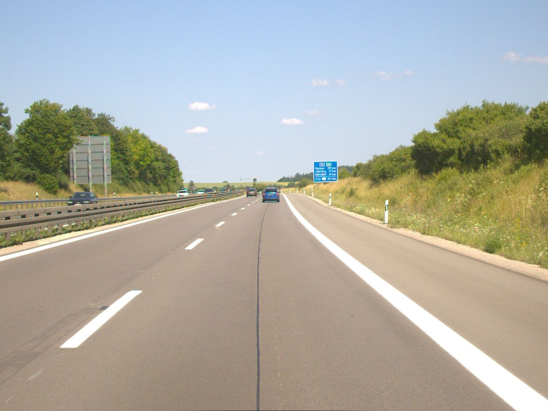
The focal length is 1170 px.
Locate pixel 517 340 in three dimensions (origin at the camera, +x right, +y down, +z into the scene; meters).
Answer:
(2.46, 1.36, 11.90)

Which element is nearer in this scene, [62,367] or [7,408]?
[7,408]

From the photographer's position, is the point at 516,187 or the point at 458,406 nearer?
the point at 458,406

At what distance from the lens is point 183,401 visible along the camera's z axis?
8.45 m

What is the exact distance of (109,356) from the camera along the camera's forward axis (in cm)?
1060

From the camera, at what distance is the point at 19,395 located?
28.3ft

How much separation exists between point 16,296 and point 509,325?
6.93m

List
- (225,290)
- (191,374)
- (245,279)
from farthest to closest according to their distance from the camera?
(245,279)
(225,290)
(191,374)

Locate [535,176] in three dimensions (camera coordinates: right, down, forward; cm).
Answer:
(1013, -111, 4554)

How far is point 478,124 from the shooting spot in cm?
7045

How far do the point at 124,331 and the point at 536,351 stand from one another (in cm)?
429

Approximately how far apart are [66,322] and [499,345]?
4.80m

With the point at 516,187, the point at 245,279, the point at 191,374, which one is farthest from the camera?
the point at 516,187

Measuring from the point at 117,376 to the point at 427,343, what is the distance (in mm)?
3518

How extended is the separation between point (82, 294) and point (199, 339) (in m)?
5.08

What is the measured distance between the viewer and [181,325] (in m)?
13.0

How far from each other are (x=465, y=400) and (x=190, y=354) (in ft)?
10.2

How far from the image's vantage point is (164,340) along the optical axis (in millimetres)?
11741

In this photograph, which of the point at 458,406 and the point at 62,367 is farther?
the point at 62,367

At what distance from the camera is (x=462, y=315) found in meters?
14.2

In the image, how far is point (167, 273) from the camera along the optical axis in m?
20.8

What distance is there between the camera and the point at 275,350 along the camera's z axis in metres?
11.0

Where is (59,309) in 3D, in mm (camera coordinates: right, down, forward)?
(-2677, 1284, 14660)
